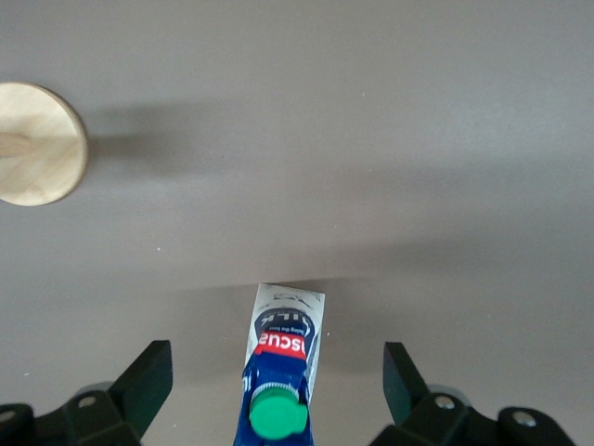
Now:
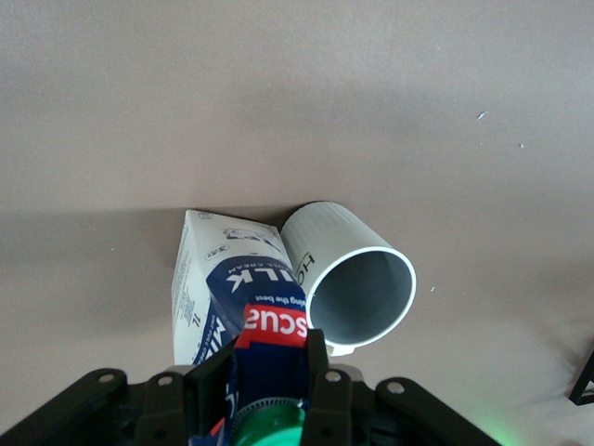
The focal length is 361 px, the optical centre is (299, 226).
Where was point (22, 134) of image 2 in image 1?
[450, 244]
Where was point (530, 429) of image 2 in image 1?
out of view
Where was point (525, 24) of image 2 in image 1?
out of view
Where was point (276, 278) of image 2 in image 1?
moved
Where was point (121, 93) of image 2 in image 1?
[506, 214]
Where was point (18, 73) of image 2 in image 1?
[454, 211]
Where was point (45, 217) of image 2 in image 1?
[452, 295]
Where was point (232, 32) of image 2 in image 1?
[575, 169]
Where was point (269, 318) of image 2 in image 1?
moved
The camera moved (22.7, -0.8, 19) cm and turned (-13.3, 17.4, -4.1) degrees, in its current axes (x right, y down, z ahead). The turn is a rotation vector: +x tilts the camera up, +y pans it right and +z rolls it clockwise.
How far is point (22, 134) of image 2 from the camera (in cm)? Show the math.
In image 1: (450, 244)
Lens distortion: small
Corrected for the turn = (450, 244) rotated by (13.3, -17.4, 4.1) degrees = (335, 167)
Shift in x = 335 - 22 = 313 px
Pixels from centre = 335 - 299 = 36 px
Depth = (focal length * move right - pixels from centre * move ahead) / shift = (361 * 22.7 - 36 * 19) / 313 = (8194.7 - 684) / 313 = 7510.7 / 313 = 24.0 cm
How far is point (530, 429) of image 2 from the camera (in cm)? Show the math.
In image 1: out of view, so can't triangulate
Depth: about 59.5 cm
